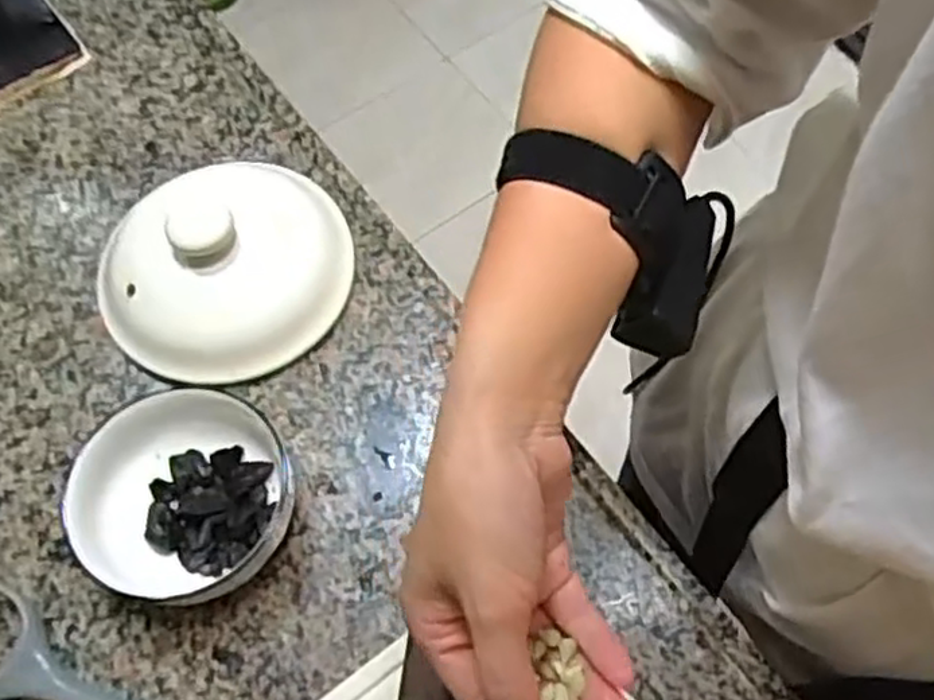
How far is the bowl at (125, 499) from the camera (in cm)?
47.7
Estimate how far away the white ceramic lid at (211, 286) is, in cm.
53.5
